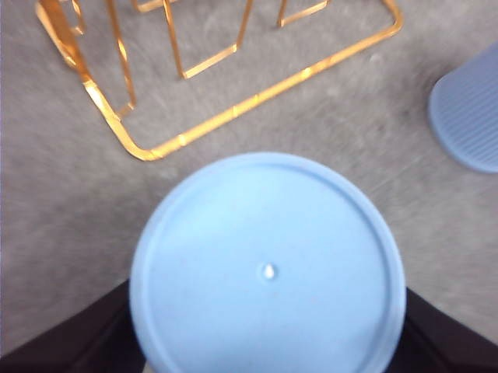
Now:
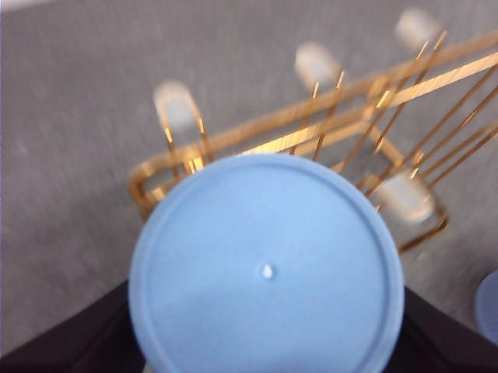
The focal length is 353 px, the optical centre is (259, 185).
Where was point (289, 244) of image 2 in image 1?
moved
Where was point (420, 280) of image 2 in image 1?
[372, 81]
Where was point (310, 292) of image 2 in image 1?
moved
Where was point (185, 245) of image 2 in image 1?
moved
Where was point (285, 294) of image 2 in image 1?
moved
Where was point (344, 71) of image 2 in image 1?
out of view
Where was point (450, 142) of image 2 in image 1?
out of view
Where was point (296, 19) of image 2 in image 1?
out of view
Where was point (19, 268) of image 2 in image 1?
out of view
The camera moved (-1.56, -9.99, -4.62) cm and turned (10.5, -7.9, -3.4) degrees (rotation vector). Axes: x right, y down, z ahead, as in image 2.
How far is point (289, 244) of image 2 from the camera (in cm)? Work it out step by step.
In image 1: it moved, so can't triangulate
Estimated depth ≈ 8.0 cm
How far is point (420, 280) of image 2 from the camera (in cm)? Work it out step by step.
In image 1: (372, 81)
Lens distortion: small
With the camera's turn undone = (372, 81) rotated by (-10.5, 7.9, 3.4) degrees = (428, 153)
Parallax in y = 153 - 280 = -127 px
Pixels from centre = 153 - 185 = -32 px
Depth = (focal length · move down - pixels from centre · move ahead) / parallax = (353 · (-9.99) - (-32) · (-4.62)) / (-127) = (-3526.47 - 147.84) / (-127) = -3674.31 / (-127) = 28.9 cm
